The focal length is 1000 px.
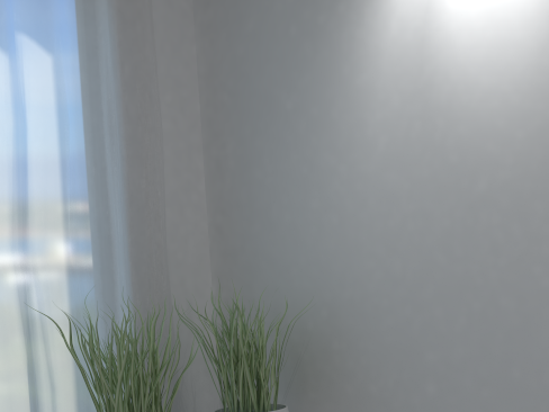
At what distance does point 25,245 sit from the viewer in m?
4.79

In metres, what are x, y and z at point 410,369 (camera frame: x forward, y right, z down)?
(4.72, 0.65, 0.79)

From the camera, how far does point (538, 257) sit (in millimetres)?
4250

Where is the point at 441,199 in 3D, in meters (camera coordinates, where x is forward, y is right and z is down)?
(4.60, 0.78, -0.03)

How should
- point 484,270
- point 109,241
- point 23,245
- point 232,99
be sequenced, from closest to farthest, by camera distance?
point 484,270 → point 23,245 → point 109,241 → point 232,99

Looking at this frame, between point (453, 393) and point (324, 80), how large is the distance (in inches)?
67.1

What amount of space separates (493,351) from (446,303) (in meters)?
0.33

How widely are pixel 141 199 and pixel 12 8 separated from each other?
112 centimetres

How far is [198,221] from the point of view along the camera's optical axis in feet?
18.6

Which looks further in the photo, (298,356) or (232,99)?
(232,99)

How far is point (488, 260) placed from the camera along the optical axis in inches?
174

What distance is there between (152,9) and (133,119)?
2.10 feet

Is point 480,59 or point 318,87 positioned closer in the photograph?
point 480,59

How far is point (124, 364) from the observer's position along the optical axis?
4.31 meters

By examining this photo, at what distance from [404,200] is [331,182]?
1.54ft

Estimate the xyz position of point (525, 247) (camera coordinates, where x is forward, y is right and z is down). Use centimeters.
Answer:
(429, 110, 18)

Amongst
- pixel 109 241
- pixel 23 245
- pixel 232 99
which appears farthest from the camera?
pixel 232 99

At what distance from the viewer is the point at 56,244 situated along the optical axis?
4882 mm

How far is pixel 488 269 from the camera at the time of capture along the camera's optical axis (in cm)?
442

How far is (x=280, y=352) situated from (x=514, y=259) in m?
1.31

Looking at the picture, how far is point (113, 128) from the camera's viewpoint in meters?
5.18

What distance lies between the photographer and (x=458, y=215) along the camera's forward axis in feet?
14.9

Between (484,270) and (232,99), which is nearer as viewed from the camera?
(484,270)
